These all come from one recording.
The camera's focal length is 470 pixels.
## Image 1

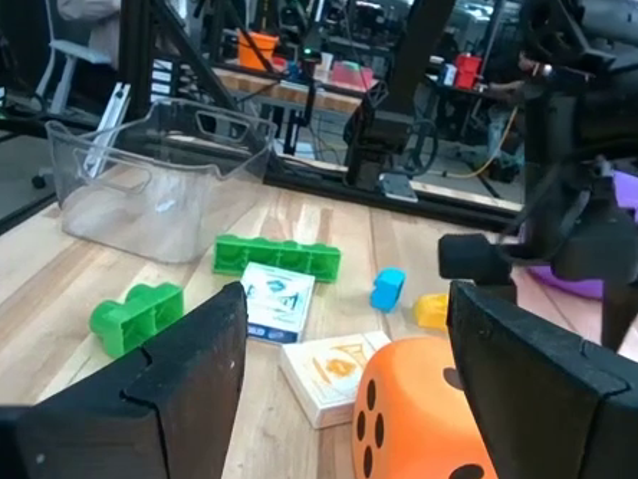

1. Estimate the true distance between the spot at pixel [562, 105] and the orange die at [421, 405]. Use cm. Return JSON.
{"value_cm": 21.5}
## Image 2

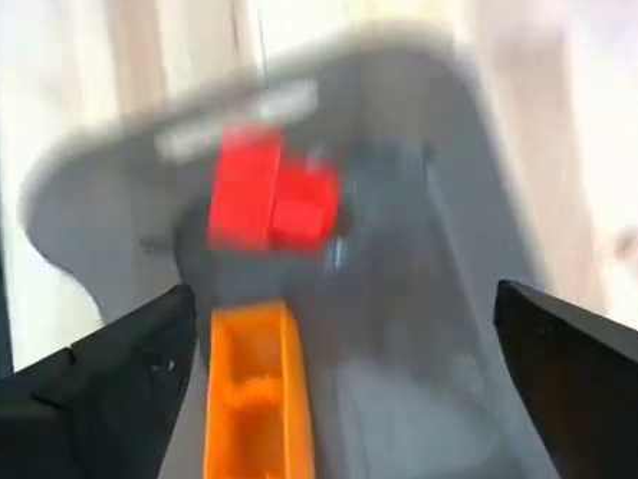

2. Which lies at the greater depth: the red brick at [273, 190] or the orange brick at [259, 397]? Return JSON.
{"value": "orange brick"}
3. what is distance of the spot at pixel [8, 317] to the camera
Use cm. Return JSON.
{"value_cm": 23.1}
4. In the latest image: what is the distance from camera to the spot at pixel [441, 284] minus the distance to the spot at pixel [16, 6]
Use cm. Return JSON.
{"value_cm": -3.7}
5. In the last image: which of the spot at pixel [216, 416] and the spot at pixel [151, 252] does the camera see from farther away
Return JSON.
{"value": "spot at pixel [151, 252]"}
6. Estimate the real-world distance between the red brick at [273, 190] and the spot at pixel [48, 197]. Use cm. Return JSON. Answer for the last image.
{"value_cm": 7.1}
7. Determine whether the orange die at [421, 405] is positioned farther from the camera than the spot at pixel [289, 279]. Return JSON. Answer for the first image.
{"value": false}
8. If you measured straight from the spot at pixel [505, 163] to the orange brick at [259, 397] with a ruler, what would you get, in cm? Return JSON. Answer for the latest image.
{"value_cm": 13.9}
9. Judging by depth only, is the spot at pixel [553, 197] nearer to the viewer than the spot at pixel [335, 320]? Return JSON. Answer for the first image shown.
{"value": true}
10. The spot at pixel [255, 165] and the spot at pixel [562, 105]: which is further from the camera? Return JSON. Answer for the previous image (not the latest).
{"value": "spot at pixel [255, 165]"}
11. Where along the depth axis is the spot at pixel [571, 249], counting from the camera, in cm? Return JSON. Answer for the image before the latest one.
{"value_cm": 29.1}
